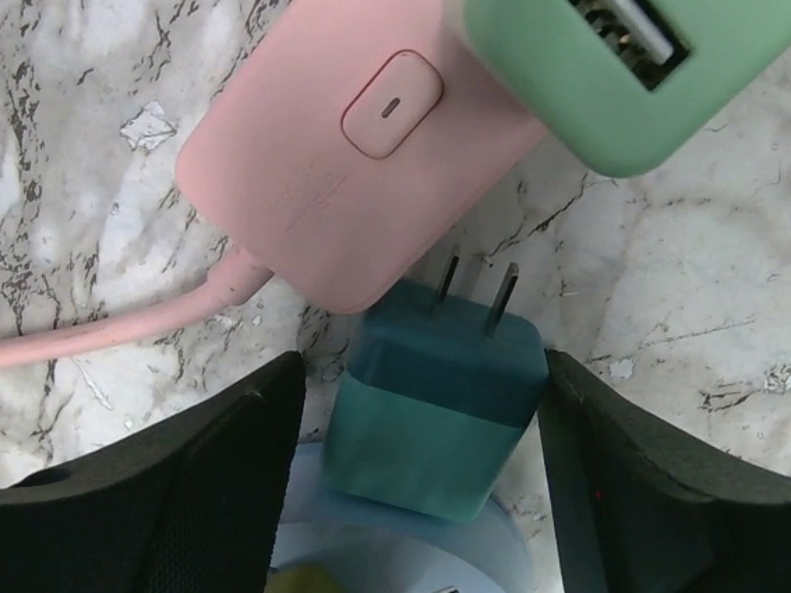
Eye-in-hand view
In image terms, the vertical direction the teal two-prong plug must move to reach the pink power strip is up.
As viewed by the camera, the gripper fingers sit, relative to the pink power strip, on the right.
